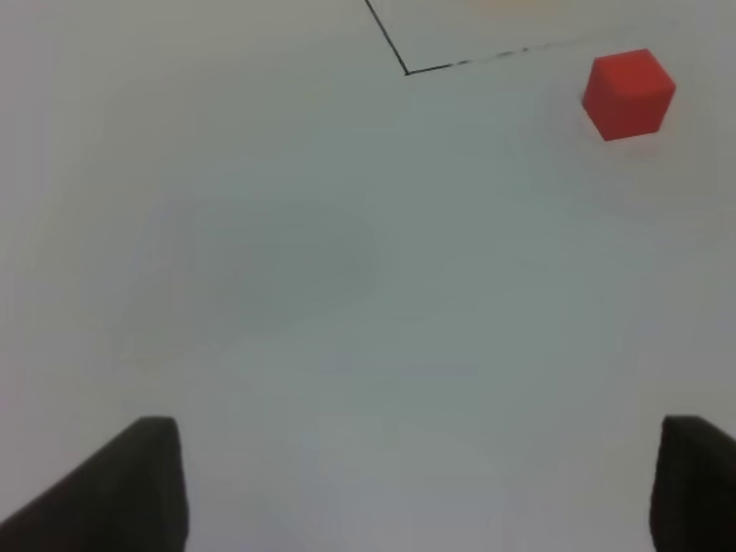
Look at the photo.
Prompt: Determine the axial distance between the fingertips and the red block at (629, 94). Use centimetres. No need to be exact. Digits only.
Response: 37

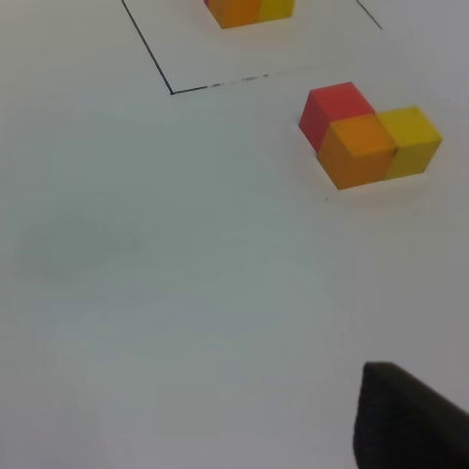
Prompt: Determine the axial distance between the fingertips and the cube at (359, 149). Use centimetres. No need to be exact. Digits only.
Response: 33

